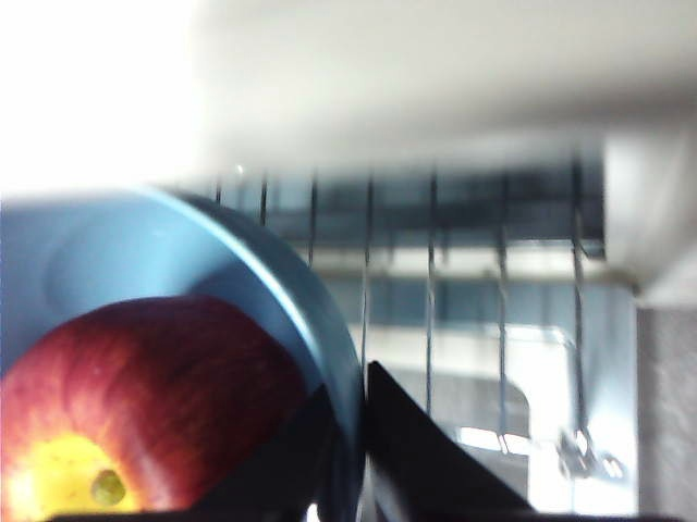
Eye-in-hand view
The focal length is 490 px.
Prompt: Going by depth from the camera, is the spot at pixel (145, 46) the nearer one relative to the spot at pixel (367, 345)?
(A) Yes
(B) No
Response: A

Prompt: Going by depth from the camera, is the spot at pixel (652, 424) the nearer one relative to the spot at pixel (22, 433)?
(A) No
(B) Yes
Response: A

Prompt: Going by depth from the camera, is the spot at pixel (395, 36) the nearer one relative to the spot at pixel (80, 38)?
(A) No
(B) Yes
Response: B

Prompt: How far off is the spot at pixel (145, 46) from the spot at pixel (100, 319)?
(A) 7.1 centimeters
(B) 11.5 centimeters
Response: A

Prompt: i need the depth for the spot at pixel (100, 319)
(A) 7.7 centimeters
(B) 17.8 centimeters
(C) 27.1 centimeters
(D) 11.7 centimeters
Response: D

